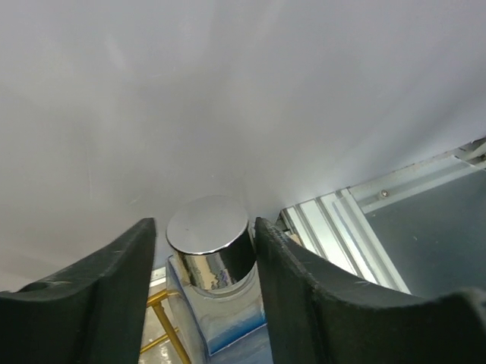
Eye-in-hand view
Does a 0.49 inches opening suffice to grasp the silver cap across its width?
No.
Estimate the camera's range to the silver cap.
5.1 inches.
